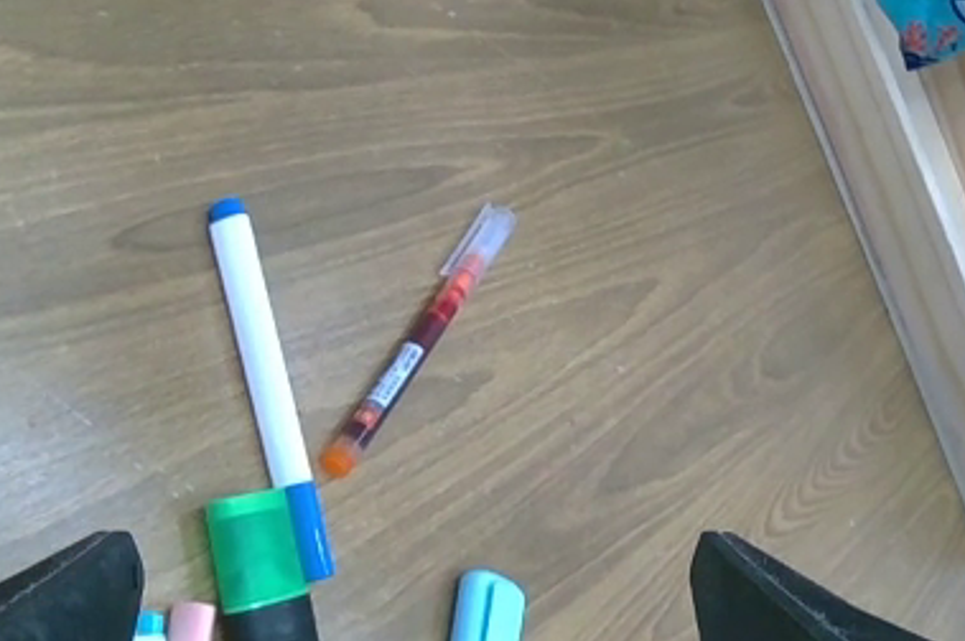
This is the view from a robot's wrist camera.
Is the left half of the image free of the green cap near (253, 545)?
no
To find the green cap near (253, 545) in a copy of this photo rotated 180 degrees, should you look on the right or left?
right
